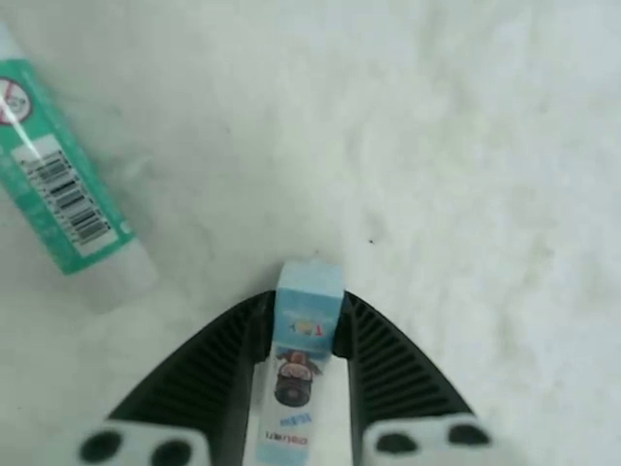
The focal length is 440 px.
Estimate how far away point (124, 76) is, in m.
0.114
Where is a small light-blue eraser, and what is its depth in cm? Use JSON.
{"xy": [297, 340], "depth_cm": 12.0}
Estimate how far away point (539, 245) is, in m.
0.124
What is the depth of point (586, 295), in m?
0.129
